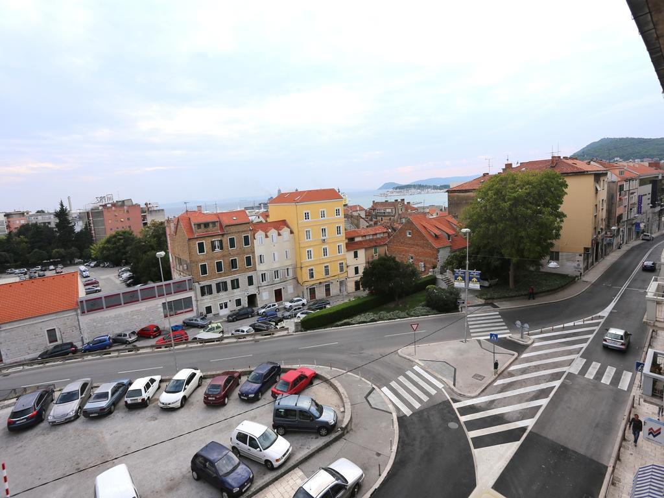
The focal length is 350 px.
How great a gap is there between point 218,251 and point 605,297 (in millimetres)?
42929

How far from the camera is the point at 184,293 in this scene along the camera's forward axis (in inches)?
1630

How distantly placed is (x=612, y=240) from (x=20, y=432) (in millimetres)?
69897

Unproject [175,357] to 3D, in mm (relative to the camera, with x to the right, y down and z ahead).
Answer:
(-11890, 8247, 26391)

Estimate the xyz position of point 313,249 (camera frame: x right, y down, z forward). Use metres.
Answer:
(-2.63, 0.14, 49.47)

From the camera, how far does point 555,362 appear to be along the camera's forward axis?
22.9 metres

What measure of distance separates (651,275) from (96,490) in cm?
5527

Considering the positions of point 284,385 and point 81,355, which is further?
point 81,355

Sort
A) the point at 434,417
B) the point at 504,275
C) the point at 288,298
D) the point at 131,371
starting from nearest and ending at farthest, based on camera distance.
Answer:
the point at 434,417 < the point at 131,371 < the point at 504,275 < the point at 288,298

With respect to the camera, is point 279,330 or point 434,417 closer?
point 434,417

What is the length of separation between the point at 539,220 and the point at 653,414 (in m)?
19.0

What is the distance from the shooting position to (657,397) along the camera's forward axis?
16.1 m

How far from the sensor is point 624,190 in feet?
195

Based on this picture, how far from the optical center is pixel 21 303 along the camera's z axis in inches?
1309

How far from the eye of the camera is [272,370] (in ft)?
70.7

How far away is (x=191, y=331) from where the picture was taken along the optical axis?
38.9m

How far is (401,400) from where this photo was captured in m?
19.4

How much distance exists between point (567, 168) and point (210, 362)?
4600 centimetres

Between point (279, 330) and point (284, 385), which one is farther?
point (279, 330)

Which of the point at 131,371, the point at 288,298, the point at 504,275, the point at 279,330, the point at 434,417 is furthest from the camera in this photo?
the point at 288,298

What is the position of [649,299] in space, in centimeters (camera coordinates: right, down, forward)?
(1731, 274, 1895)

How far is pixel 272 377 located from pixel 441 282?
30.0 metres

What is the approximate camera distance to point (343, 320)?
1457 inches
